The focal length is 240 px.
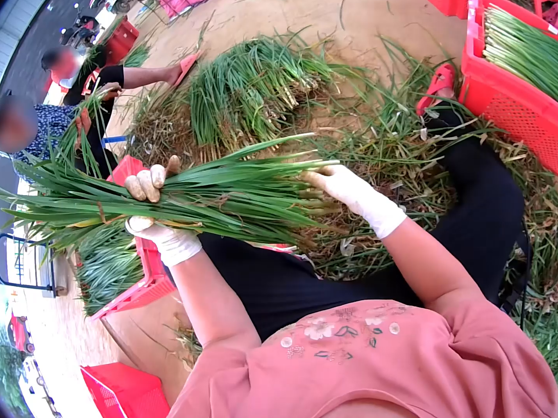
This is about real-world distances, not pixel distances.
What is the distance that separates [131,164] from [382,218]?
70.3 centimetres

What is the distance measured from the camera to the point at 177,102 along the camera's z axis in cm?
102.7

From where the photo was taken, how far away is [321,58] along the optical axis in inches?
29.50

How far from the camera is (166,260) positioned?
0.320m

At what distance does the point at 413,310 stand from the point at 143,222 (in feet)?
1.064

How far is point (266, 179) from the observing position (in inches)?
14.84

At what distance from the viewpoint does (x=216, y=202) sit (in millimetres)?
295

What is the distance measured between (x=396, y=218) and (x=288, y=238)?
18.9cm

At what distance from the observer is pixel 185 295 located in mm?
320

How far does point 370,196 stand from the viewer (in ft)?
1.155

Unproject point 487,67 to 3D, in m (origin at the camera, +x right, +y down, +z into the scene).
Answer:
(0.450, -0.321, 0.308)

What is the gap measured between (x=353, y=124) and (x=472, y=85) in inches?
15.43

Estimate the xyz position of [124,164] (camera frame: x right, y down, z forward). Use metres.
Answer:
(-0.514, -0.141, 0.663)

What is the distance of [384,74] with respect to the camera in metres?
0.681

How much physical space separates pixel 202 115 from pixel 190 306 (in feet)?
2.591

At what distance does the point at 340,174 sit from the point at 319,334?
0.821ft

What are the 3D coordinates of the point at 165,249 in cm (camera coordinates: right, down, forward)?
(-16.2, 5.7, 31.2)

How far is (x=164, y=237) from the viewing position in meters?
0.302
